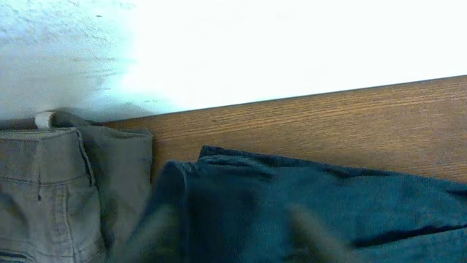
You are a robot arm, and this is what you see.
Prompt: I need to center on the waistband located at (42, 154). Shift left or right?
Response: Should be left.

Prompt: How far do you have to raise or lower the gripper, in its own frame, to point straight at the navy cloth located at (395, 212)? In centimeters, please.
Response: Move the gripper 7.9 cm down.

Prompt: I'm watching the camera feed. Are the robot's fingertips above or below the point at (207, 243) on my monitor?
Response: In the 2D image, the robot's fingertips are above the point at (207, 243).

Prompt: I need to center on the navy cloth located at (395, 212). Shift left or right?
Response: Should be right.

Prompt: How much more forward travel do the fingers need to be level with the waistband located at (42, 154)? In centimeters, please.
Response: 9.3 cm ahead.

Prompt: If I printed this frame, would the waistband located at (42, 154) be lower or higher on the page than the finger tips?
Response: In the frame, the waistband located at (42, 154) appears higher than the finger tips.

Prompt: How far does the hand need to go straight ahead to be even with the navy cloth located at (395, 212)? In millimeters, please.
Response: 80 mm or so.

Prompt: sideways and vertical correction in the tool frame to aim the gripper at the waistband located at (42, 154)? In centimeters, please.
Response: It's 15.7 cm left and 2.9 cm down.

